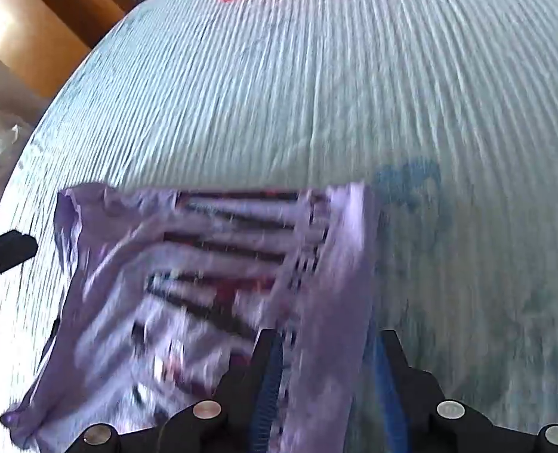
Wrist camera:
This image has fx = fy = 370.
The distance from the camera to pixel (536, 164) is 163 mm.
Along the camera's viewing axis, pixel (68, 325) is 228 mm out.
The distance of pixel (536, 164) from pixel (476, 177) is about 37 mm.
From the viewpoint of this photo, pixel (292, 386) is 161 mm away.
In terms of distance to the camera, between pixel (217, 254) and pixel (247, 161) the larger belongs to pixel (247, 161).
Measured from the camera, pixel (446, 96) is 205 mm away.
